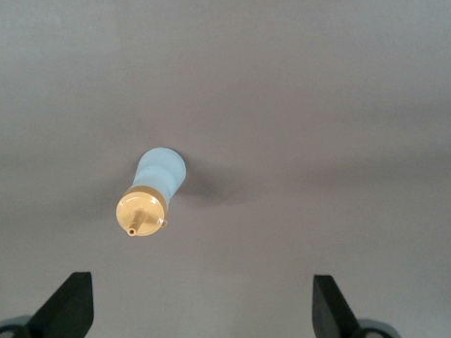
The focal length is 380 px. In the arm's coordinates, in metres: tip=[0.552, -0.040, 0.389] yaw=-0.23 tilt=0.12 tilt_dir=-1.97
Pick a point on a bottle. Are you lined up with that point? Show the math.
Bottle: pixel (162, 169)
Where the gripper would land: (225, 125)
Offset right in the image ≈ -0.082 m
Offset up in the image ≈ -0.045 m
Image right, in the arm's axes = (cos(yaw), sin(yaw)) = (cos(-0.23), sin(-0.23)) = (0.974, -0.228)
Image up, in the arm's axes = (-sin(yaw), cos(yaw)) = (0.228, 0.974)
Move = offset right × image right + offset up × image up = -0.082 × (0.974, -0.228) + (-0.045) × (0.228, 0.974) = (-0.090, -0.025) m
New position = tip + move = (0.552, -0.040) + (-0.090, -0.025) = (0.462, -0.065) m
Length of the move = √((-0.090)² + (-0.025)²) = 0.093 m
Lined up (within 0.02 m)? 0.093 ≥ 0.02, so no
